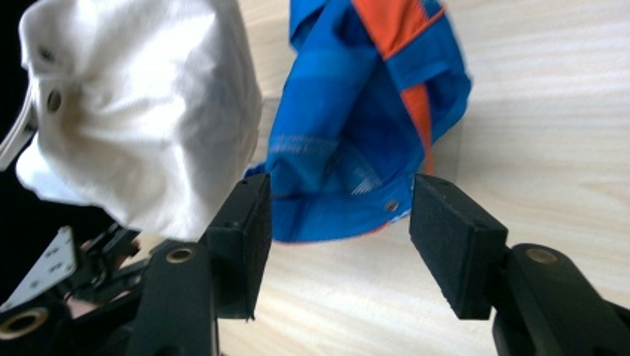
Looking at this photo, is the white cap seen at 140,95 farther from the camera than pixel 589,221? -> No
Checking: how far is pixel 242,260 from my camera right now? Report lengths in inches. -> About 2.9 in from the camera.
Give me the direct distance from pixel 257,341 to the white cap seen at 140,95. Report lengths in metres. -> It comes to 0.313 m.
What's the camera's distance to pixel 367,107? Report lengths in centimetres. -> About 20.2 cm.
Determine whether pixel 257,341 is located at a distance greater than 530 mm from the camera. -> No
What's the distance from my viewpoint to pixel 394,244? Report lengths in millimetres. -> That's 302 mm.
